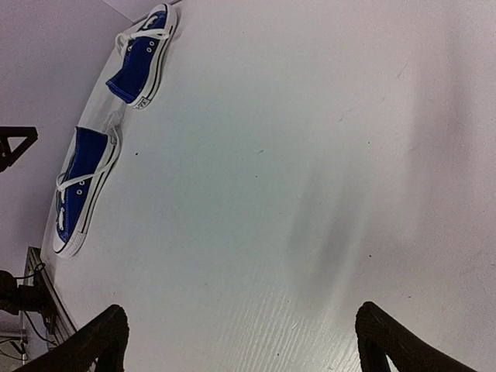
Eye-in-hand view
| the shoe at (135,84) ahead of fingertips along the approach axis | 34.1cm |
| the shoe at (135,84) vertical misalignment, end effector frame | Up: 6.3cm |
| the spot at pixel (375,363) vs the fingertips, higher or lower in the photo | Lower |
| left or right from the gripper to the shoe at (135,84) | Left |
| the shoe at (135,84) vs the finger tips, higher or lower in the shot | Higher |
